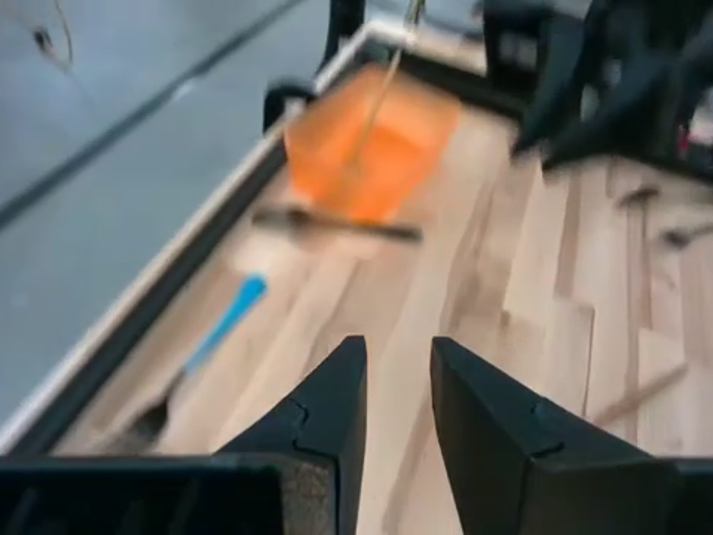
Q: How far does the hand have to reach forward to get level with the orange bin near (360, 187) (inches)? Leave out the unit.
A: 15.1
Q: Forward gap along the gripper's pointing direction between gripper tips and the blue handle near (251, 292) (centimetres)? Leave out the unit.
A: 30.3
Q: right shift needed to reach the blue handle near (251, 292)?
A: No.
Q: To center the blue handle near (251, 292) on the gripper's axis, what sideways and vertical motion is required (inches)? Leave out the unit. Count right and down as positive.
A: (-4.1, 4.3)
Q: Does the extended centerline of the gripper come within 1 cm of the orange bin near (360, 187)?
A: No.
